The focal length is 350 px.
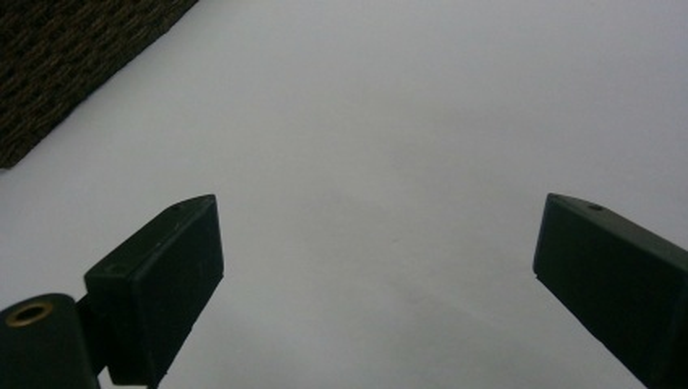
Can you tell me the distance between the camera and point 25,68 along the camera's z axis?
27.6 cm

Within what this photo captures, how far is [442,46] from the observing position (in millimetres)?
240

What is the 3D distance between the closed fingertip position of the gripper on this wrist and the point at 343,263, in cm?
7.7

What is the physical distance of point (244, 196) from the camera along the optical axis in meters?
0.220

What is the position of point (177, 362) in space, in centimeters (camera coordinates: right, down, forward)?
(-8.5, 8.6, 18.0)

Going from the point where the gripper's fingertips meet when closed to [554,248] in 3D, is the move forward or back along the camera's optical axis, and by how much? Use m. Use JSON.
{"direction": "back", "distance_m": 0.025}

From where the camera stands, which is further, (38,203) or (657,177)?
(38,203)

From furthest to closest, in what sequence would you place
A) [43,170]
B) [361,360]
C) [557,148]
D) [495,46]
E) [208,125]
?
[43,170], [208,125], [495,46], [557,148], [361,360]

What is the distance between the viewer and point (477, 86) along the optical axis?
0.710 feet

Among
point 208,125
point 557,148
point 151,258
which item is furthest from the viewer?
point 208,125

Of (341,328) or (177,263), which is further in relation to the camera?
(341,328)

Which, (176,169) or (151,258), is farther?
(176,169)

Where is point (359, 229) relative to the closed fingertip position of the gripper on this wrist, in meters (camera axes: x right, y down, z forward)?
(0.000, 0.012, 0.078)

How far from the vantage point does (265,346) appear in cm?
17.3

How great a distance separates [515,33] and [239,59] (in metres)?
0.208

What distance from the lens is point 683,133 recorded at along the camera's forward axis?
0.562 ft

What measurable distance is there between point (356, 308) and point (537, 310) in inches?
3.16

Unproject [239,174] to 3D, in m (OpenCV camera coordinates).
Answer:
(-0.068, -0.013, 0.231)

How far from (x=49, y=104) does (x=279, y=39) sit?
7.98 inches

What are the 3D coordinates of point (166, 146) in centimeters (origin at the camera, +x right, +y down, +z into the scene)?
(-13.1, -3.5, 26.0)

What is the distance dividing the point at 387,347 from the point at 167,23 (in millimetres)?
353

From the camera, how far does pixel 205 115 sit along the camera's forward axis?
267mm

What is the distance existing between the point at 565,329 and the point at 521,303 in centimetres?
1.8

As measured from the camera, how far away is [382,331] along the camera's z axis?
0.534 feet

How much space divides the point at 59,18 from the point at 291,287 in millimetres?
292

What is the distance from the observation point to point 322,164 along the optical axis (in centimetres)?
21.7

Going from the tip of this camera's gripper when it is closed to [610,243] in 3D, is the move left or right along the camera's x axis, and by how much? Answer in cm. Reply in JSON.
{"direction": "right", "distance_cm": 4.5}
